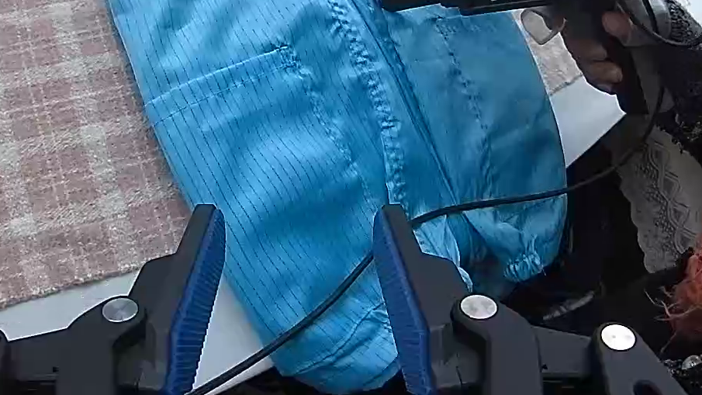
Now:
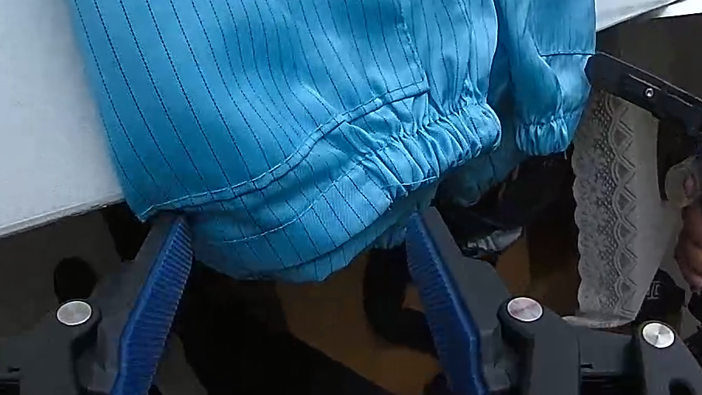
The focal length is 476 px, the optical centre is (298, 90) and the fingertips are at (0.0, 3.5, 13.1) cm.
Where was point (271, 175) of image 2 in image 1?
[337, 347]
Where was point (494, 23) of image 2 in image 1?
[457, 226]
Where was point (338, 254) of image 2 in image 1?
[387, 372]
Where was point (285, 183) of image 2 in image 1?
[345, 348]
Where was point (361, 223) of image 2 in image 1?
[387, 356]
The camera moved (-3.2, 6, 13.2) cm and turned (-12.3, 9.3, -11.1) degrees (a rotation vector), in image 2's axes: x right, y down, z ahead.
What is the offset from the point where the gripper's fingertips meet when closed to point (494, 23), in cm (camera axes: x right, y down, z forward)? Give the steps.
Same point in image 1: (457, 226)
Lens distortion: noticeable, but triangulation still works here
With the camera's turn undone = (457, 226) rotated by (12.3, -9.3, 11.1) degrees = (353, 136)
Parallax in x = 353 - 494 = -141 px
Pixels from centre = 353 - 298 = 55 px
Depth = (focal length * move right - pixels from centre * move ahead) / parallax = (476 * (-3.2) - 55 * 13.2) / (-141) = (-1523.2 - 726) / (-141) = -2249.2 / (-141) = 16.0 cm
Right of the camera ≈ 7.0 cm
Down from the camera ≈ -2.4 cm
Offset = (right, down, depth) - fingertips = (7.0, -2.4, 16.0) - (0.0, 3.5, 13.1) = (7.0, -5.9, 2.9) cm
Is that point where the fingertips would close? no
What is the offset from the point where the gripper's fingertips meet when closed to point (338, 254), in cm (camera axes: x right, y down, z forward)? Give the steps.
Same point in image 1: (387, 372)
Lens distortion: too large to triangulate
Estimated depth ≈ 12.9 cm
Right of the camera ≈ 1.1 cm
Down from the camera ≈ 4.7 cm
Offset = (right, down, depth) - fingertips = (1.1, 4.7, 12.9) - (0.0, 3.5, 13.1) = (1.1, 1.2, -0.2) cm
Is that point where the fingertips would close? maybe
